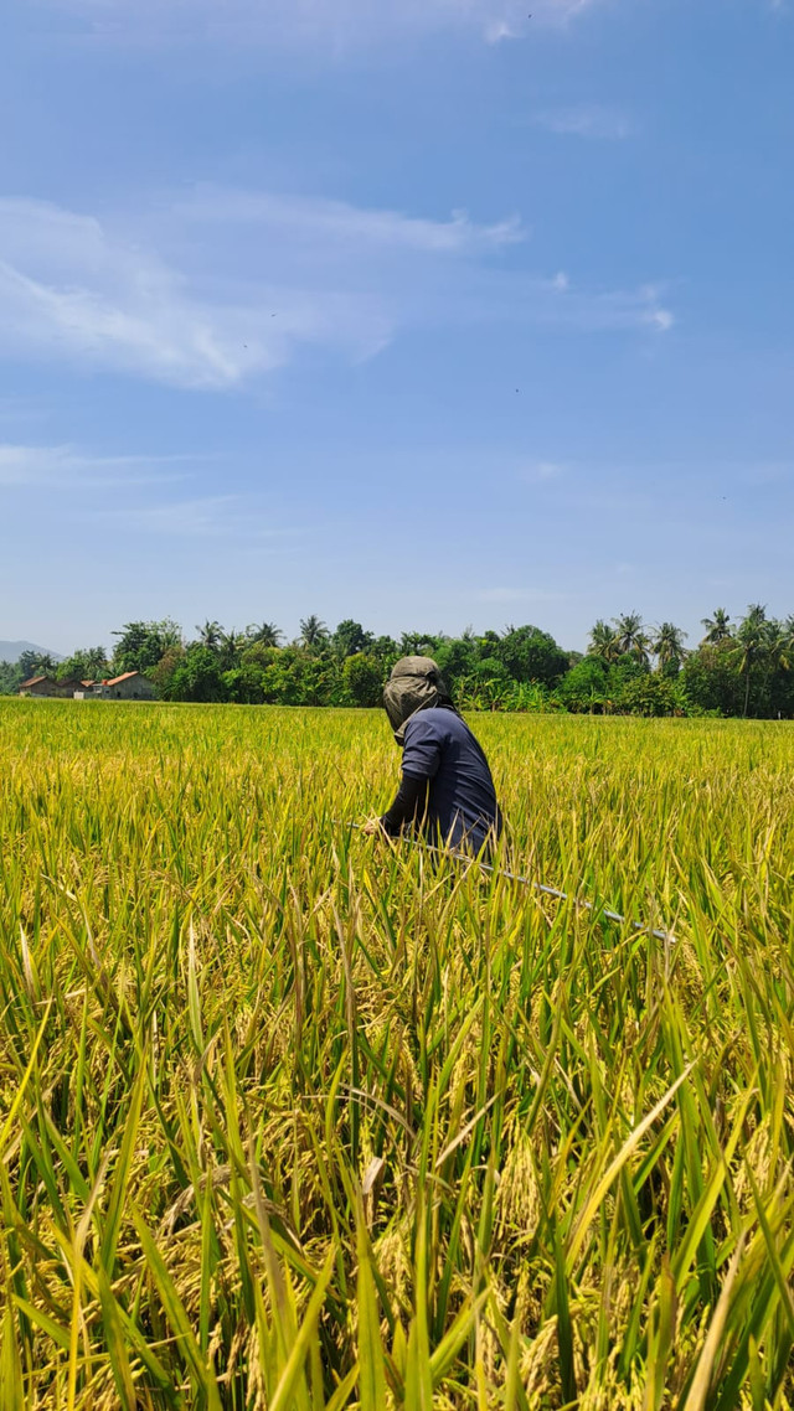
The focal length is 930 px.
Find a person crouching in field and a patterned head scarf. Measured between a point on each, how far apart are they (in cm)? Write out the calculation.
Person crouching in field: at (437, 765), depth ≈ 390.6 cm
Patterned head scarf: at (413, 692), depth ≈ 419.0 cm
Offset across the image ≈ 32.8 cm
Depth offset = 419.0 − 390.6 = 28.4 cm
Distance = √(offset across the image² + depth offset²) = √(32.8² + 28.4²) = 43.4 cm
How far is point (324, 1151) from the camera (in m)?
1.727
